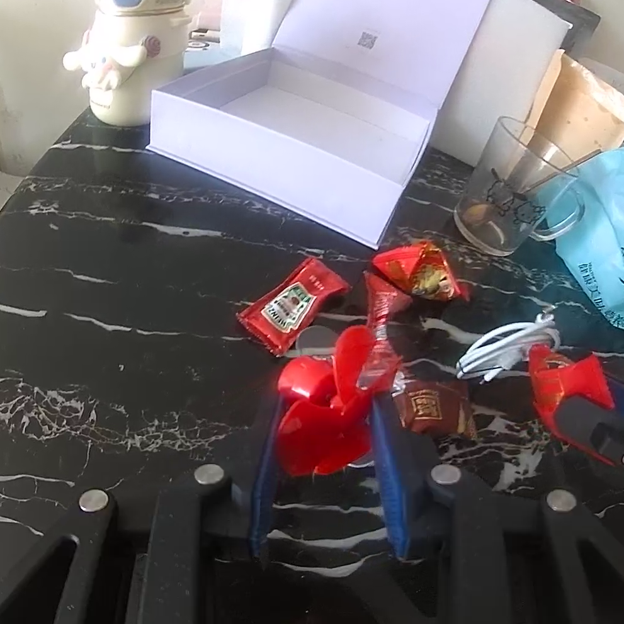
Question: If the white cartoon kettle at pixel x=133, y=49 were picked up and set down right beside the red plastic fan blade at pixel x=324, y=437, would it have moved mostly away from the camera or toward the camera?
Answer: Toward the camera.

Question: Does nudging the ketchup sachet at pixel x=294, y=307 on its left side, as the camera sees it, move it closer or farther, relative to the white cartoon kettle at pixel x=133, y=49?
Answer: Farther.

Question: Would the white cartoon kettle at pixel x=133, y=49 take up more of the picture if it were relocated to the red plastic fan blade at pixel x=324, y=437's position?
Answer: Yes.

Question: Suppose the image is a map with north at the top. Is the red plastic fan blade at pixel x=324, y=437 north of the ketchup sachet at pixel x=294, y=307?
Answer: No.

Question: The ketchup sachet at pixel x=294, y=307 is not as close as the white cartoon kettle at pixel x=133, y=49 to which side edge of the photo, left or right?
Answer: Left.

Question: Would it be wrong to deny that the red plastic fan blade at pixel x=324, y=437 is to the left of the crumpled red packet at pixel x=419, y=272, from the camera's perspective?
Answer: Yes.

